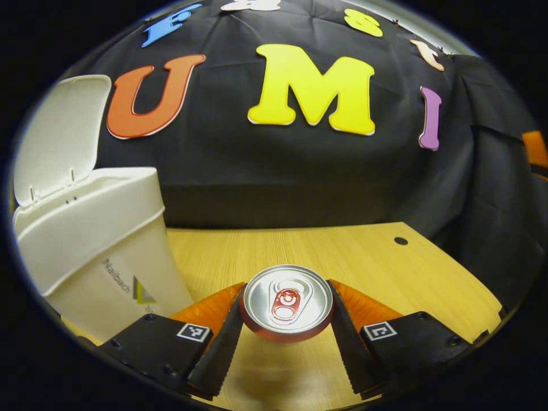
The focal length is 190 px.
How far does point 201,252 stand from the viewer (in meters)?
0.423

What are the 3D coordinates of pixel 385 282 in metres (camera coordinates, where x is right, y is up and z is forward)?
(0.249, -0.199, 0.321)

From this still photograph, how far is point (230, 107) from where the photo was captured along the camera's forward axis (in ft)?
1.239

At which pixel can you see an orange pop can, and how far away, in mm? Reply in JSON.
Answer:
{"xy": [287, 302], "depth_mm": 107}

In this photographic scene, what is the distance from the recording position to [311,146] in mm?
439

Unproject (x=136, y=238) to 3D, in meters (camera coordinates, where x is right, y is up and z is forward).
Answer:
(-0.118, -0.030, 0.120)

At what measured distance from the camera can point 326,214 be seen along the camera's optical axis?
1.775ft

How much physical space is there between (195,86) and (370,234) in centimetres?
71.4

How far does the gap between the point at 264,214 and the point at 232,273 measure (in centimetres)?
21.0

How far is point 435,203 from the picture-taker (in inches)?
23.00

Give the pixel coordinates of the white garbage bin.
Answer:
(97, 245)

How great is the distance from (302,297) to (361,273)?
325mm

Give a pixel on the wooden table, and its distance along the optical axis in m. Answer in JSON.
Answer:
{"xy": [382, 268], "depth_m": 0.370}

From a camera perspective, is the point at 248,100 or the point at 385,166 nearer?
the point at 248,100

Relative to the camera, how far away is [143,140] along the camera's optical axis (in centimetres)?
35.2

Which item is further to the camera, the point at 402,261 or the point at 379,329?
the point at 402,261

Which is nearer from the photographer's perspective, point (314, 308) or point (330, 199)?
point (314, 308)

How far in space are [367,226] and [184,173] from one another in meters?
0.601

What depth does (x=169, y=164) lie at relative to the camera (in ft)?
1.292

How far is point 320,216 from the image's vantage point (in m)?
0.540
